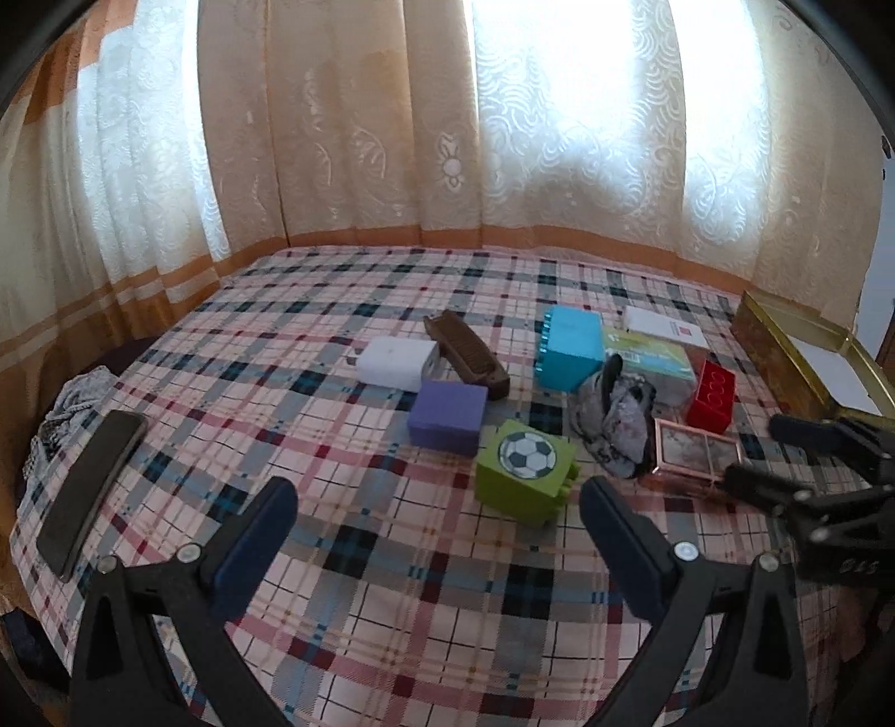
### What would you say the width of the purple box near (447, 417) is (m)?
around 0.040 m

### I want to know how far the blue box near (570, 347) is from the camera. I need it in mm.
around 207 mm

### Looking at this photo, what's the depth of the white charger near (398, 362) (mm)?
around 219 mm

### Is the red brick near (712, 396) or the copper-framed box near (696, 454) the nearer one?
the copper-framed box

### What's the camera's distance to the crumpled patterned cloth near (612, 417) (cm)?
around 15.9 cm

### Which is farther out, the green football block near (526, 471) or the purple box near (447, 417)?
the purple box

